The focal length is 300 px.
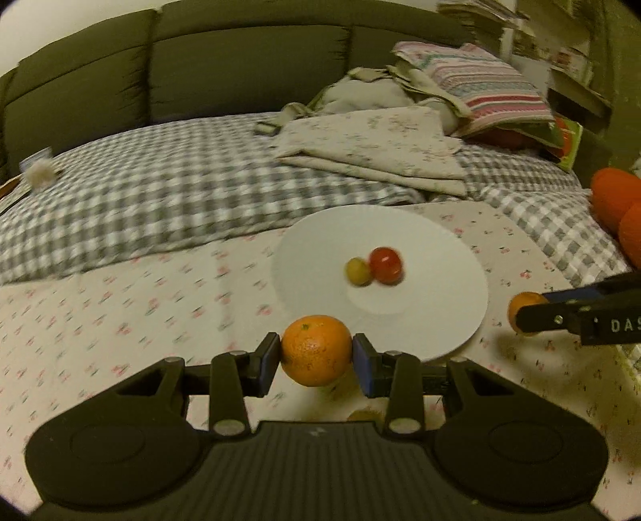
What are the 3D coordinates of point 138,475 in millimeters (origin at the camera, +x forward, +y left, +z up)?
(39, 34, -39)

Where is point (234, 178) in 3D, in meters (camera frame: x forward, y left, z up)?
(0.377, 0.110, 0.121)

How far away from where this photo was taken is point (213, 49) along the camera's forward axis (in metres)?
0.615

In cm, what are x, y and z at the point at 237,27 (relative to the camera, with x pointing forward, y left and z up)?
(60.8, 22.2, 67.4)

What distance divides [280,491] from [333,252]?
11.19 inches

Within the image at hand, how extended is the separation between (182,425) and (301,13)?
945 millimetres

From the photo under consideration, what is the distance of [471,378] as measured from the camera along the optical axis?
0.080 m

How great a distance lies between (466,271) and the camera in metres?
0.278

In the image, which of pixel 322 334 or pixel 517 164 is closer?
pixel 322 334

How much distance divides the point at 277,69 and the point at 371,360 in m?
0.803

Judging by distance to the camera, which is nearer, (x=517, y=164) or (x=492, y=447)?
(x=492, y=447)

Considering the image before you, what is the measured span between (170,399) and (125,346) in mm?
227

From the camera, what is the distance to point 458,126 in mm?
513

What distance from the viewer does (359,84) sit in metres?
0.616

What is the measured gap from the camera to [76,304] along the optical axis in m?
0.268

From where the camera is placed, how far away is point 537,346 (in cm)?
23.8

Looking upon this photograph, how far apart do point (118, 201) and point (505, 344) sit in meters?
0.487

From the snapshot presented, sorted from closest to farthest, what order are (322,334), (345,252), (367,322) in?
1. (322,334)
2. (367,322)
3. (345,252)

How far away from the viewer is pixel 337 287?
295mm

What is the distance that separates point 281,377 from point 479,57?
0.821 meters

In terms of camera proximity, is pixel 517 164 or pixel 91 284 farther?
pixel 517 164

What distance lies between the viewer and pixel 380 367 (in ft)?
0.357

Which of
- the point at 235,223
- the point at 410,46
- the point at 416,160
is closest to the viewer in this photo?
the point at 235,223
